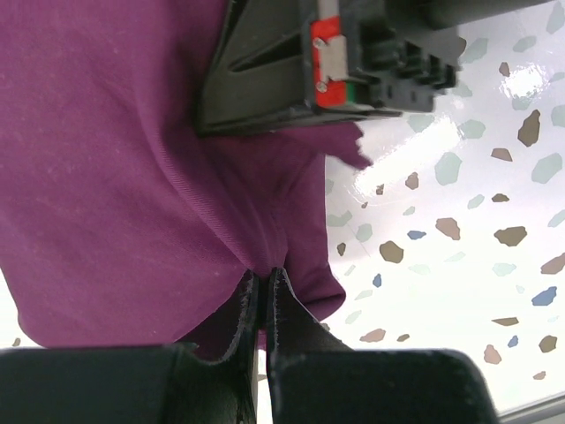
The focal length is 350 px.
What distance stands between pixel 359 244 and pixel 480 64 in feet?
0.425

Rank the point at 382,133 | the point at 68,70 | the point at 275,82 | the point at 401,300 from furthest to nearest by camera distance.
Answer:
the point at 401,300, the point at 382,133, the point at 68,70, the point at 275,82

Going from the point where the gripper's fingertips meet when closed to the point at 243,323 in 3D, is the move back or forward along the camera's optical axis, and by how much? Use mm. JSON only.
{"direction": "back", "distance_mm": 61}

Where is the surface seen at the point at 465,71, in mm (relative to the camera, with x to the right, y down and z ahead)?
(101, -82, 194)

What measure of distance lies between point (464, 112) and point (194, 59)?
155 mm

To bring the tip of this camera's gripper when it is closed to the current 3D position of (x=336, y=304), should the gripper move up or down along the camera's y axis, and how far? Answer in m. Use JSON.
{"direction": "down", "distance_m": 0.032}

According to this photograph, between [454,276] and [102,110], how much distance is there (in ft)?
0.797

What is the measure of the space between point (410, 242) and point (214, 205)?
0.476 ft

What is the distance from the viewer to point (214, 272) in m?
0.194

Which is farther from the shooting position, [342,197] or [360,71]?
[342,197]

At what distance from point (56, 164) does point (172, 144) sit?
3.58 inches

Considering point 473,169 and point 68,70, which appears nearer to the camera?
point 68,70

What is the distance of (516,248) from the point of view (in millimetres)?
229

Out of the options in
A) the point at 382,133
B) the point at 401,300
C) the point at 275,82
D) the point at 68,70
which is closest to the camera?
the point at 275,82

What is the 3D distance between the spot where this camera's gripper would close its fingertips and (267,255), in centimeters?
0.7

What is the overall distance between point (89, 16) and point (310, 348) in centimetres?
17.7

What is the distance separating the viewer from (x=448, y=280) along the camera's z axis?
0.799 ft

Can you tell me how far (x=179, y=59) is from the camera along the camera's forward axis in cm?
14.3

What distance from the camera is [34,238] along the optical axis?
20.9 cm

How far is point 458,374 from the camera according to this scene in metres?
0.032

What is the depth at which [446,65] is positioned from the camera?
0.118m

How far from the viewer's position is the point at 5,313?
0.982 feet

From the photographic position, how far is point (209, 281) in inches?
7.83

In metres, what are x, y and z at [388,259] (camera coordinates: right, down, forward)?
(0.071, 0.031, 0.242)

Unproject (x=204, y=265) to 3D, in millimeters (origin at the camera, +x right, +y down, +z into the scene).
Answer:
(-47, 28, 192)

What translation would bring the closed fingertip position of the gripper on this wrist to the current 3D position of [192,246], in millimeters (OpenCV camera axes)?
(-44, -7, 40)

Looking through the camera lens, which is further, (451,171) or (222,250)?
(451,171)
